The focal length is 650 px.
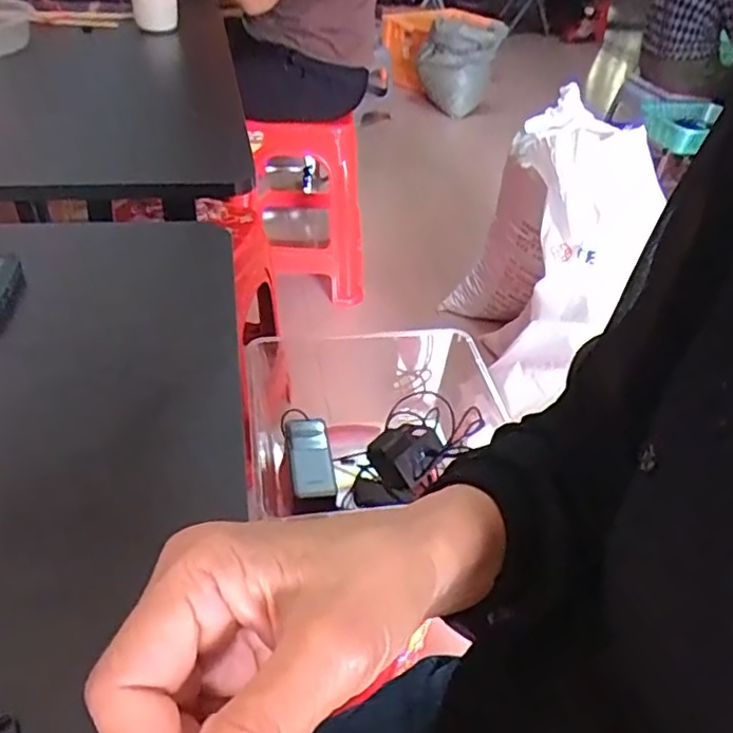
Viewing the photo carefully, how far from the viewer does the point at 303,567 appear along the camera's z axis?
192 mm

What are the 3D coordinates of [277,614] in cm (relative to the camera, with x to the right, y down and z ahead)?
(-2.6, 7.3, 19.0)

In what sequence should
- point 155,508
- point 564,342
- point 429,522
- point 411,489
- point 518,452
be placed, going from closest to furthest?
point 429,522 < point 518,452 < point 155,508 < point 411,489 < point 564,342

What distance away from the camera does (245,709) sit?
0.17m

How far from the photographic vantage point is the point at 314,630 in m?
0.18

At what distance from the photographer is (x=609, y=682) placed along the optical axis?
283 millimetres

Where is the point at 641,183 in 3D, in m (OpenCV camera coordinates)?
(0.571, -0.380, 1.343)

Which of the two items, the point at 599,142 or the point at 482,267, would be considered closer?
the point at 599,142

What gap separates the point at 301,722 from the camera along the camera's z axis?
169 millimetres

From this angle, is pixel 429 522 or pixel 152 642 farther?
pixel 429 522

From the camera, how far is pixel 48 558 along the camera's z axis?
0.57m

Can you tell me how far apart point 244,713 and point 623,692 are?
190 millimetres

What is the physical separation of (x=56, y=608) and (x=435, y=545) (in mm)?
484

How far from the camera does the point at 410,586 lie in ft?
0.67

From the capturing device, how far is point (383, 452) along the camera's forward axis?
799mm

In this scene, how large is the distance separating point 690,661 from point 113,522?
508 millimetres

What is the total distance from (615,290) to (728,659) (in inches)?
43.25

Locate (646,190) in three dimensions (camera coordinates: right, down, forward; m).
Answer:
(0.581, -0.364, 1.342)

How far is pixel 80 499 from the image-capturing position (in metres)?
0.59

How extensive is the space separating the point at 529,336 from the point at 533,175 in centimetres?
49.7

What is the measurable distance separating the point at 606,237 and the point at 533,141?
30.2 cm

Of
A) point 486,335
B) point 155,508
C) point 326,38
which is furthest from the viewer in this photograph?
point 486,335

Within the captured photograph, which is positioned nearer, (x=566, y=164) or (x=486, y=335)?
(x=566, y=164)
